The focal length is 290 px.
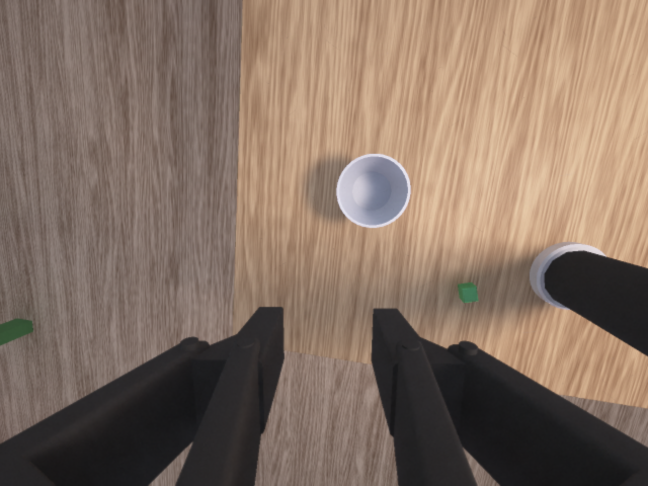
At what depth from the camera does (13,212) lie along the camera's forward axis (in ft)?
4.89

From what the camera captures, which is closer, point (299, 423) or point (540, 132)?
point (540, 132)

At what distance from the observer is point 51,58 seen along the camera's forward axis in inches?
51.78

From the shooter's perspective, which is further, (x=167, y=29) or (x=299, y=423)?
(x=299, y=423)

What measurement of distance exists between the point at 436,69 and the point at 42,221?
1.92 metres

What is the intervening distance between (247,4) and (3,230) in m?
1.94

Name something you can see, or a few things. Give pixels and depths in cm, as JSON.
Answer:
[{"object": "block", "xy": [468, 293], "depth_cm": 40.1}, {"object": "cup", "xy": [374, 190], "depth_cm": 41.1}]

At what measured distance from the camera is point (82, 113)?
52.85 inches

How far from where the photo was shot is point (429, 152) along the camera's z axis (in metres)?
0.40

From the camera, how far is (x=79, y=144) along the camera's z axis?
4.500ft

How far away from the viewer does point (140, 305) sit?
58.46 inches

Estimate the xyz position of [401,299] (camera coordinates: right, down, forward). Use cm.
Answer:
(11.6, 8.4, 43.8)

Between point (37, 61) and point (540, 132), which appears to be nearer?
point (540, 132)

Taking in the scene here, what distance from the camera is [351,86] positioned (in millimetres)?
395

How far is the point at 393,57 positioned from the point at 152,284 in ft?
4.91

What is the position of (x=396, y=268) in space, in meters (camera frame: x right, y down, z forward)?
(0.107, 0.038, 0.431)

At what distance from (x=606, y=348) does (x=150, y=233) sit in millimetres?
1597

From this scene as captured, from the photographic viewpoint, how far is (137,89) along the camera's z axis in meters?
1.29
